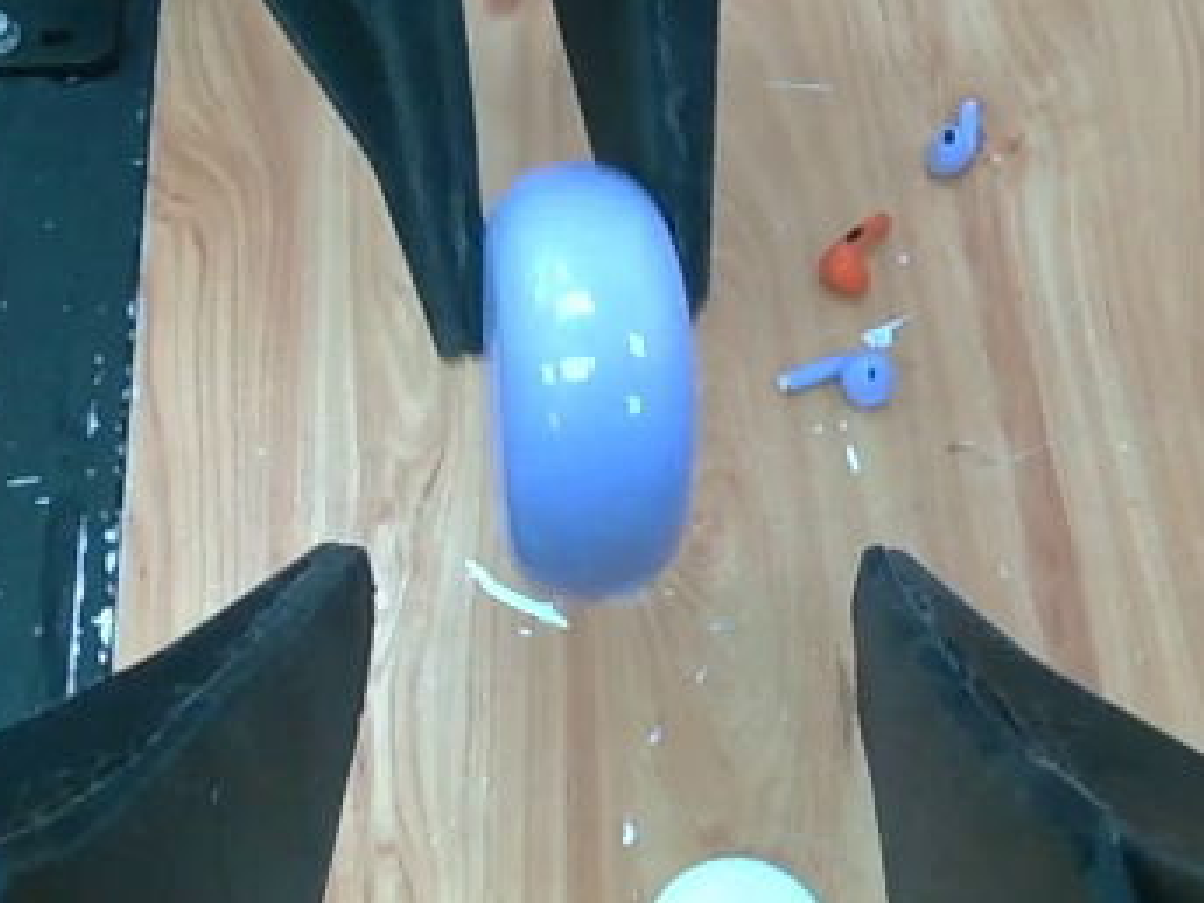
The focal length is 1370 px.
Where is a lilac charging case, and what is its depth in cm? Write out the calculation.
Pixel: (589, 327)
Endpoints: (582, 162), (602, 596)
Size in the image = √((602 - 582)² + (596 - 162)²) = 434 px
Physical size ≈ 4.7 cm
Depth = focal length · physical size / size in the image = 1370 · 4.7 / 434 = 14.8 cm
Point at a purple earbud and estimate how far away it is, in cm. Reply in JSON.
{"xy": [953, 148], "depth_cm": 43.4}
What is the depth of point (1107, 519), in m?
0.401
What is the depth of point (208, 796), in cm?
9.6
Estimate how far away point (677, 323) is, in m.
0.142
